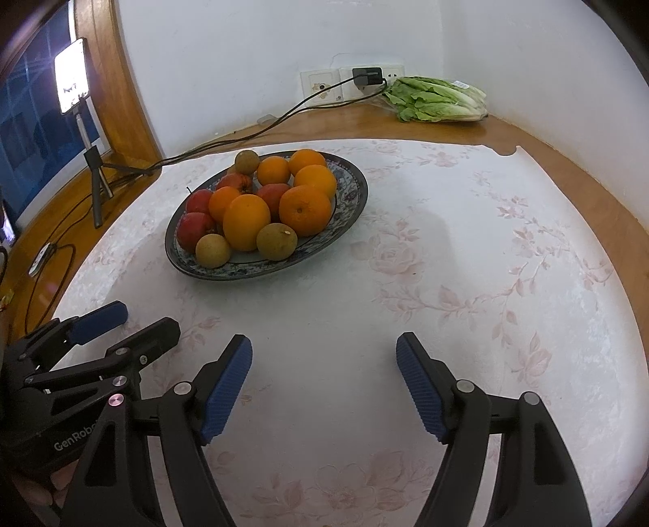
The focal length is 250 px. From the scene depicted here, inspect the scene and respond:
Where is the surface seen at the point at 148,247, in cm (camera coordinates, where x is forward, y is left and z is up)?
(20.7, 17.7, 2.5)

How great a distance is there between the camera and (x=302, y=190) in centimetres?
15.6

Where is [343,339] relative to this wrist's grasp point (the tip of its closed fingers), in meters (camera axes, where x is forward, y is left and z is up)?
(-0.001, -0.009, 0.002)

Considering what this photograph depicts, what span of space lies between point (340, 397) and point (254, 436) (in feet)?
0.155

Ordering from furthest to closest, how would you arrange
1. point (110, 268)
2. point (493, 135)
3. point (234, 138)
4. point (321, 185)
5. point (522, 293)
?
point (234, 138) > point (493, 135) > point (110, 268) > point (321, 185) > point (522, 293)

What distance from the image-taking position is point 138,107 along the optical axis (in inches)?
12.14

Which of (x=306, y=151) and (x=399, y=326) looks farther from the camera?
(x=306, y=151)

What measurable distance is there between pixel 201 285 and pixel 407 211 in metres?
0.165

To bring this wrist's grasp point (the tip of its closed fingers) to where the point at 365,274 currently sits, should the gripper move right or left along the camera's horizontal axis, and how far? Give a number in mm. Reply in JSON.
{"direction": "right", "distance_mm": 25}

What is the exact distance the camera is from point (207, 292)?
0.160 m

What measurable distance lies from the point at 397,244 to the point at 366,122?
0.313 meters

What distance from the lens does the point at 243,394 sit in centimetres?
11.3

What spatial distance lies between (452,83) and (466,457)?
557mm

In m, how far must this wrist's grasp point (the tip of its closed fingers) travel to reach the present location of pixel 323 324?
0.011

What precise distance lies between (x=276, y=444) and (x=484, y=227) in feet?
0.656

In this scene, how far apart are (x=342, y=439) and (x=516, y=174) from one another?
1.000ft

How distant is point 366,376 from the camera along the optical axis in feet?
0.372

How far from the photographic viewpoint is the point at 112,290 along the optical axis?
0.177 meters

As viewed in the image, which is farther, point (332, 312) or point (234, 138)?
point (234, 138)

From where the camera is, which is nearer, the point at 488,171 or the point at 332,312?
the point at 332,312

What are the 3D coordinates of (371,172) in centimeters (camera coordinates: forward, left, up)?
(23.3, -4.8, 10.0)

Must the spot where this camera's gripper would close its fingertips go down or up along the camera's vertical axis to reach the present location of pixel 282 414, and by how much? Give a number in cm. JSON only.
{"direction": "down", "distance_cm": 3.2}

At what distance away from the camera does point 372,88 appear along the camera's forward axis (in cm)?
46.3

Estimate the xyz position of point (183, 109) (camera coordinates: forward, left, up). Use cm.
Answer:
(36.7, 28.5, 33.2)

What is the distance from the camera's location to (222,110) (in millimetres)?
408

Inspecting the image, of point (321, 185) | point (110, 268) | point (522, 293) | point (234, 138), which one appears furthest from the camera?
point (234, 138)

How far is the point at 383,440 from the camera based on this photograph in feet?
0.301
